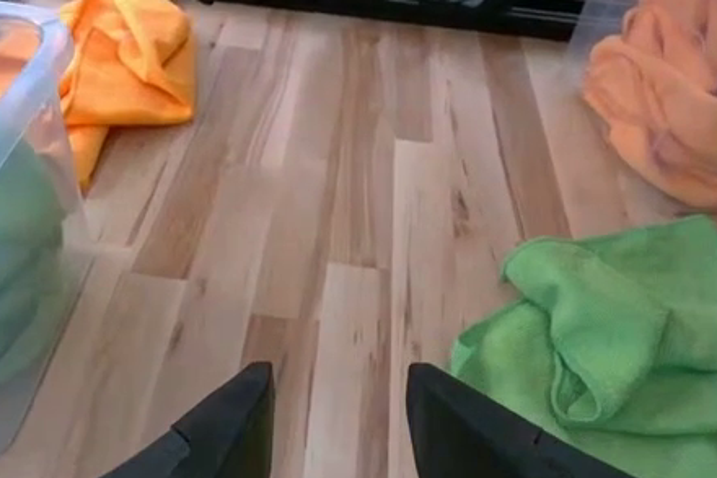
Question: How far must the jaws travel forward to reach the level of the green towel at x=647, y=356, in m? Answer in a sentence.
Answer: In the gripper's forward direction, the gap from the tips to the green towel at x=647, y=356 measures 0.163 m.

Question: Please tell me the depth of the orange microfiber towel at x=129, y=75 as seen from the camera. Report lengths in m. Answer in a sentence.
Answer: Relative to the camera, the orange microfiber towel at x=129, y=75 sits at a depth of 0.444 m.

Question: Is the orange microfiber towel at x=129, y=75 located at the right of the gripper, in this picture?
Answer: No.

Question: How far to the side of the end effector does the green towel at x=647, y=356 lie, in m? Answer in a sentence.
Answer: The off-center distance of the green towel at x=647, y=356 from the gripper centerline is 0.181 m to the right.

